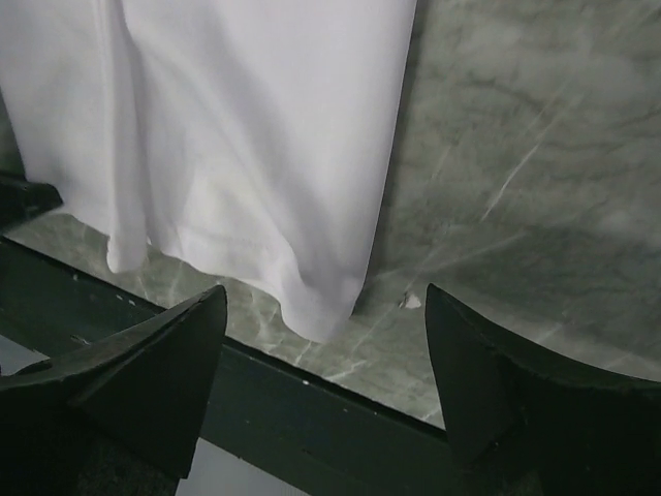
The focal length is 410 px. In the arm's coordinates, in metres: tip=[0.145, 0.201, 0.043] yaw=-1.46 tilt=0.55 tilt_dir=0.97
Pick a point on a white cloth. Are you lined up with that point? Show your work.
White cloth: at (217, 131)
Spot straight below the gripper: (350, 264)
Error right in the picture ≈ -0.066 m
Error up in the picture ≈ 0.047 m
Picture right, in the arm's axes = (cos(yaw), sin(yaw)) = (cos(-1.46), sin(-1.46)) = (0.111, -0.994)
Picture up, in the arm's axes = (-sin(yaw), cos(yaw)) = (0.994, 0.111)
Move = error right · picture right + error up · picture up = -0.066 · (0.111, -0.994) + 0.047 · (0.994, 0.111) = (0.039, 0.071) m
New position = tip + move = (0.145, 0.201) + (0.039, 0.071) = (0.184, 0.272) m
Distance to move = √(0.039² + 0.071²) = 0.081 m
Lined up (within 0.02 m)? 0.081 ≥ 0.02, so no
